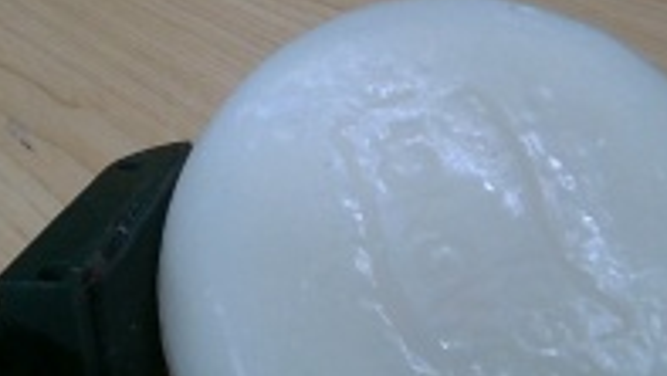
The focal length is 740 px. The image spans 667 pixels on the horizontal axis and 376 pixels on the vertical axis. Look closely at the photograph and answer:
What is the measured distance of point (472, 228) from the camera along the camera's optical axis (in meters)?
0.063

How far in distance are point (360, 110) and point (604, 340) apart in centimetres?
3.0

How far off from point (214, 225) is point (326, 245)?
1.1 cm

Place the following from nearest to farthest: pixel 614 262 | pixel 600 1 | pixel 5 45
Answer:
pixel 614 262 < pixel 600 1 < pixel 5 45

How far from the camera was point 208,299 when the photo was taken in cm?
6.8

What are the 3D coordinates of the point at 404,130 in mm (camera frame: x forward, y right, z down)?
(68, 7, -5)

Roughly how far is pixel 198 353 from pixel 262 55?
8.20 inches

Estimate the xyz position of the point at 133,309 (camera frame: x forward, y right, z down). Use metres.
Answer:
(0.076, -0.020, 0.012)

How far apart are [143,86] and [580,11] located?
0.158 m

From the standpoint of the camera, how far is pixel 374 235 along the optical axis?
0.065 m

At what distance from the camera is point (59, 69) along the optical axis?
27.5cm

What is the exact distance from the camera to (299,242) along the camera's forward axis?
0.218ft

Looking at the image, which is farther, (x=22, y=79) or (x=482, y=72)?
(x=22, y=79)

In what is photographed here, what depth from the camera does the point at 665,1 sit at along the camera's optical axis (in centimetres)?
25.3

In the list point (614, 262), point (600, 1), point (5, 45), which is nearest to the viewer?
point (614, 262)

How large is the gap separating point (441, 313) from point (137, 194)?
1.49 inches

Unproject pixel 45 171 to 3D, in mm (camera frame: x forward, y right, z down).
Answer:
(253, -96, -6)

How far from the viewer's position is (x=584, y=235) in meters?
0.062

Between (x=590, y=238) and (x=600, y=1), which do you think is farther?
(x=600, y=1)

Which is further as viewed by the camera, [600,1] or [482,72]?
[600,1]

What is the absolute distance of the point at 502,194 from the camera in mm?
64

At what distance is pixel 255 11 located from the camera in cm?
27.6
